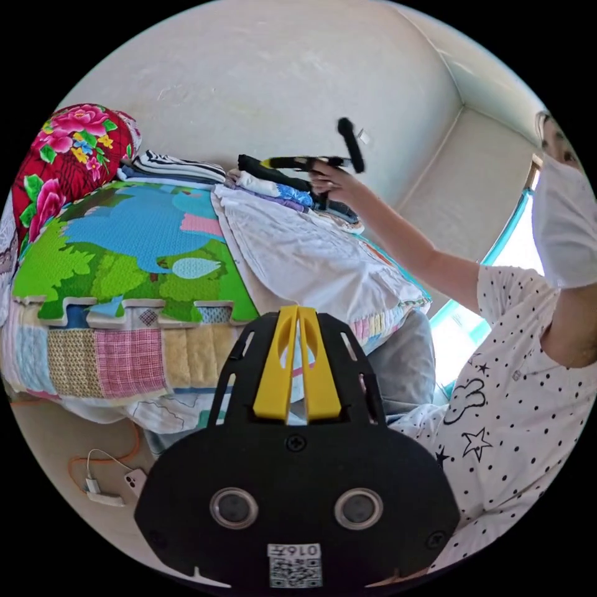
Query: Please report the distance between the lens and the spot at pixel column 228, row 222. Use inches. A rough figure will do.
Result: 14 inches
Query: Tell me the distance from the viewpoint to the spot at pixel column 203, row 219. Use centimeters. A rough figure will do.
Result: 33 centimeters
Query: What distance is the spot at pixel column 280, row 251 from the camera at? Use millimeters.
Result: 375 millimeters
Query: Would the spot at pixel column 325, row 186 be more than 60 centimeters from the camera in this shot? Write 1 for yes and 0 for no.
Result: 0
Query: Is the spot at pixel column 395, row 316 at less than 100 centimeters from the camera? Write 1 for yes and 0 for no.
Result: 1
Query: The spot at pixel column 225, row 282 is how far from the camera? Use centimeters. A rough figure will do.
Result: 23 centimeters
